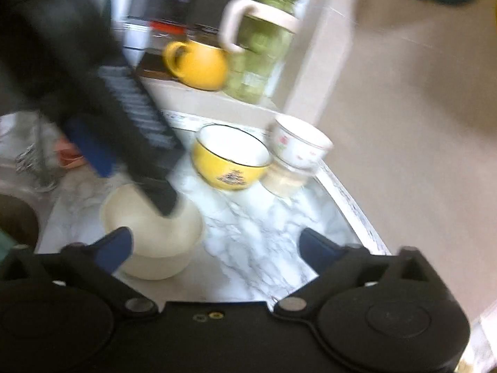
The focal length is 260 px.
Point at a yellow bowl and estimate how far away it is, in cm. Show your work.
Location: (219, 165)
Endpoints: (193, 150), (267, 167)
Size in pixels = sqrt((267 - 193)^2 + (167 - 150)^2) = 76 px
Physical size: about 11.6 cm
Distance from the camera = focal length * physical size / size in pixels = 260 * 11.6 / 76 = 39.7 cm
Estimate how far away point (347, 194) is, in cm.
40.0
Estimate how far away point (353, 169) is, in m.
0.397
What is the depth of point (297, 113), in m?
0.496
